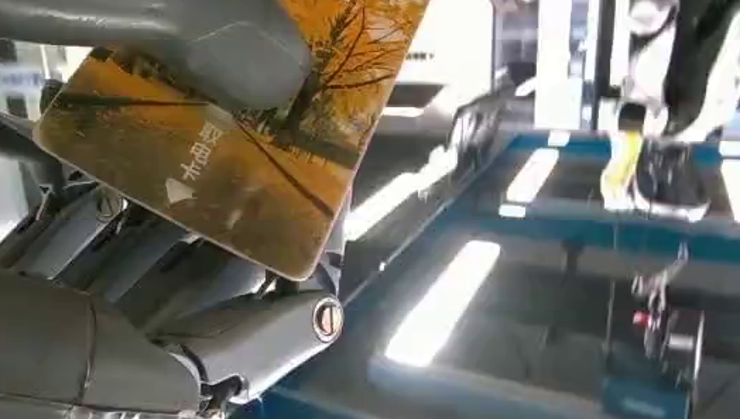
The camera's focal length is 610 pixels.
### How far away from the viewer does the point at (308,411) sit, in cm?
The depth of the point at (308,411) is 249.7cm.

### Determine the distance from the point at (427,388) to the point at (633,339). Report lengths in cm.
Between the point at (427,388) and the point at (633,339), the distance is 84.7cm.

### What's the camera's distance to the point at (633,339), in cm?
The point at (633,339) has a depth from the camera of 237.2cm.

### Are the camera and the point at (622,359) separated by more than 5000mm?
no

